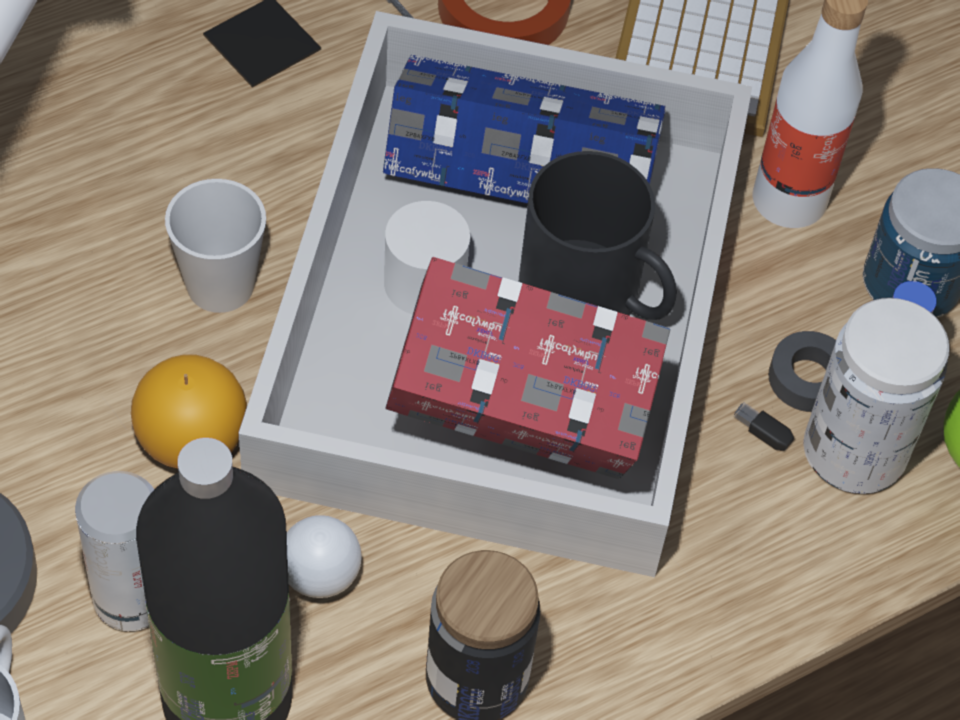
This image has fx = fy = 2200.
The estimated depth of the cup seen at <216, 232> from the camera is 1.66 metres.
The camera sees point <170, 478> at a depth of 1.28 metres.
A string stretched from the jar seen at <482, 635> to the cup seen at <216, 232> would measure 0.43 metres.
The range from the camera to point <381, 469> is 1.51 metres.
